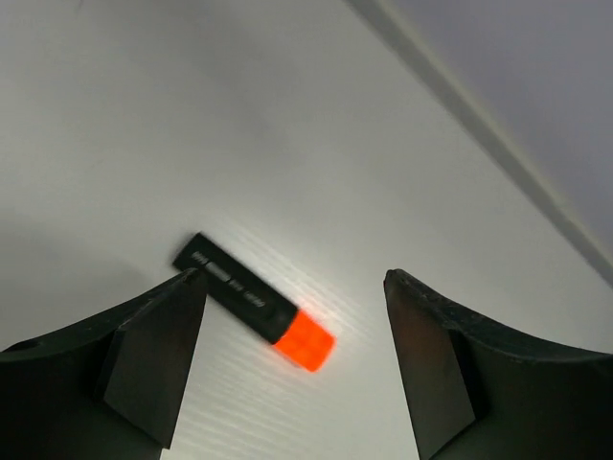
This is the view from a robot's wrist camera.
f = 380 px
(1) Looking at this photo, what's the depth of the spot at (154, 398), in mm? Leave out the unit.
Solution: 102
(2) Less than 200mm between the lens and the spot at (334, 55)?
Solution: No
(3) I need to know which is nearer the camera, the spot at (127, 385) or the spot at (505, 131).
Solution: spot at (127, 385)
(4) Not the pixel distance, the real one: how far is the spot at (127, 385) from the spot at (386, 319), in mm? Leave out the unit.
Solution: 205
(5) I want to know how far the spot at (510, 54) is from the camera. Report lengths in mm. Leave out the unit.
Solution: 272
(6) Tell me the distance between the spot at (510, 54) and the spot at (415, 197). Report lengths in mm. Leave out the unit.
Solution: 125
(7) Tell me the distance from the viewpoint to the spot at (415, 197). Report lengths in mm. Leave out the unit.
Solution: 285
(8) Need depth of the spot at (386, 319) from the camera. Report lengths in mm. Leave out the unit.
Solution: 266
